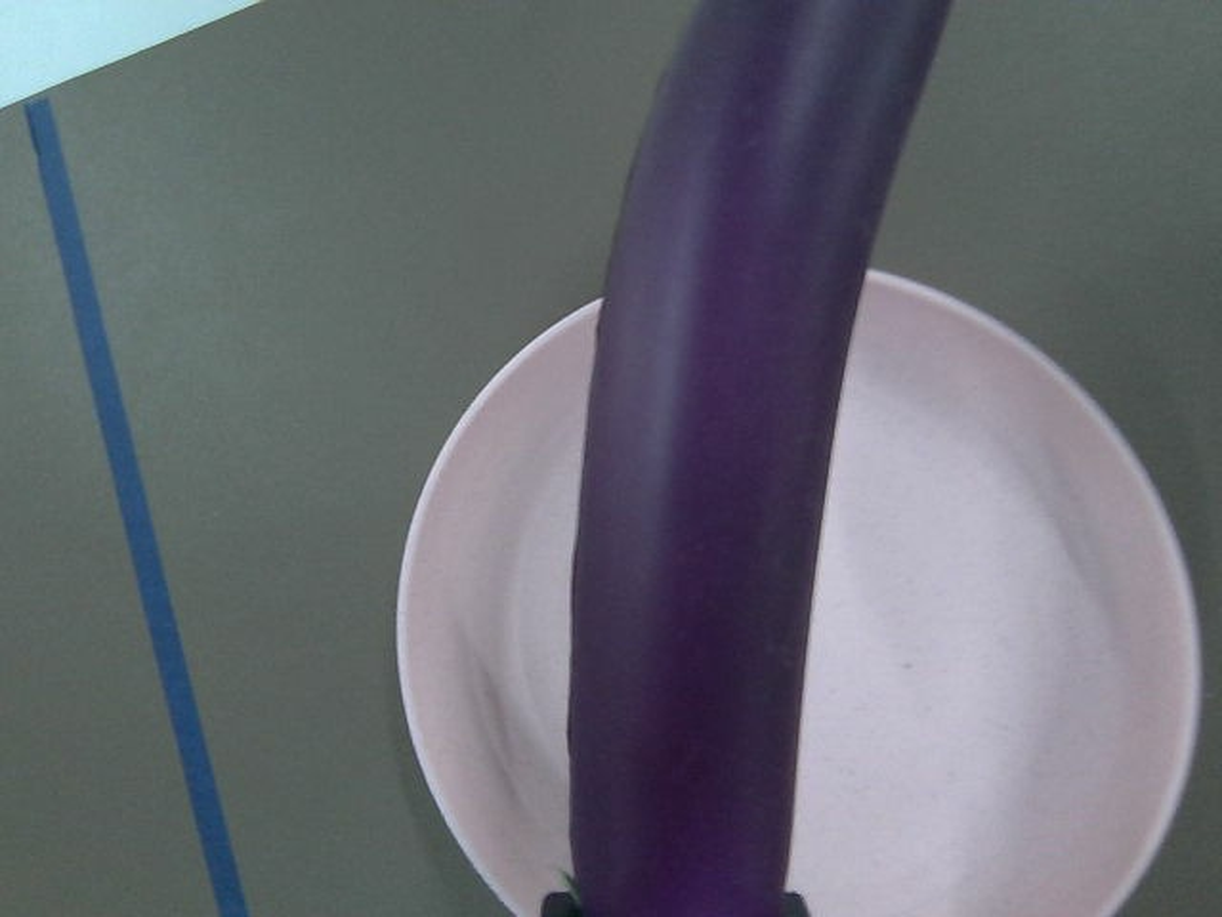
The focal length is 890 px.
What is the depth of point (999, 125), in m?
0.248
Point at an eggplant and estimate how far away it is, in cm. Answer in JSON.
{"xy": [787, 96], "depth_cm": 11.6}
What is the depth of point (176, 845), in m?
0.287
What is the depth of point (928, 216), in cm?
25.0
